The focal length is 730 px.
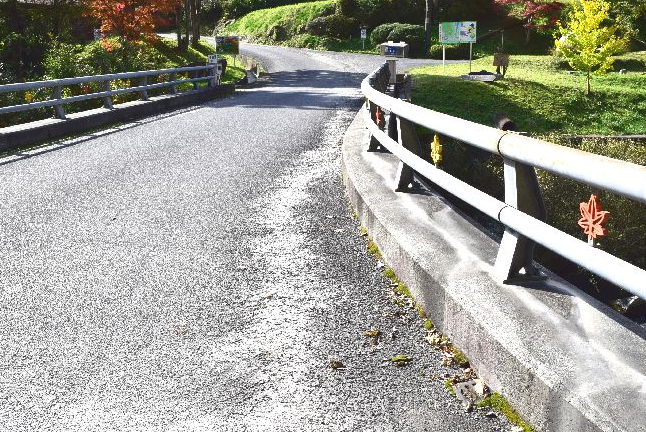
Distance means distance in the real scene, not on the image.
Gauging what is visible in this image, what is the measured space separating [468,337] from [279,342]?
110cm

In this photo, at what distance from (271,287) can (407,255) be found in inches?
40.2

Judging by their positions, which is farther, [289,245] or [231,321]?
[289,245]

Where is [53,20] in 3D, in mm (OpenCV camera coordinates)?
(-10292, -7470, 27828)

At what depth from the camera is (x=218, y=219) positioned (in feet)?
23.6

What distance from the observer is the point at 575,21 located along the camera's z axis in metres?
29.4

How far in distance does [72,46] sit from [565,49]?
19252 mm

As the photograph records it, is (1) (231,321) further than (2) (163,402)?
Yes

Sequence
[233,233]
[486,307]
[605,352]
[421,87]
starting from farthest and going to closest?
1. [421,87]
2. [233,233]
3. [486,307]
4. [605,352]

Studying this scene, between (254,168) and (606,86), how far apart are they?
75.5ft

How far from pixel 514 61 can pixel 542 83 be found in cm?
968

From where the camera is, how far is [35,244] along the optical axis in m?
6.29

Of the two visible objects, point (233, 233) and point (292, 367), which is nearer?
point (292, 367)

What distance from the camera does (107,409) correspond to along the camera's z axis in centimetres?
339

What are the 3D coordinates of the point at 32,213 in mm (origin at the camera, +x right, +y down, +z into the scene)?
(-2974, -26, 7489)

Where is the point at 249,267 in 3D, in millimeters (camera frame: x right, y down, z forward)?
(-568, 398, 5627)

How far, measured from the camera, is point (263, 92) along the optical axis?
2446cm

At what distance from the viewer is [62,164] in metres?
10.6

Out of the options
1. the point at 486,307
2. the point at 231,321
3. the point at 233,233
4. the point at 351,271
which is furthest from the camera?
the point at 233,233

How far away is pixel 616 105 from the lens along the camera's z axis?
26896 mm

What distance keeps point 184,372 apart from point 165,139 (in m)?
9.87

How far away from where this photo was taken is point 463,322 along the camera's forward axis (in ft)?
12.2

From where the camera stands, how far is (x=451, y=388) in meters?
3.51
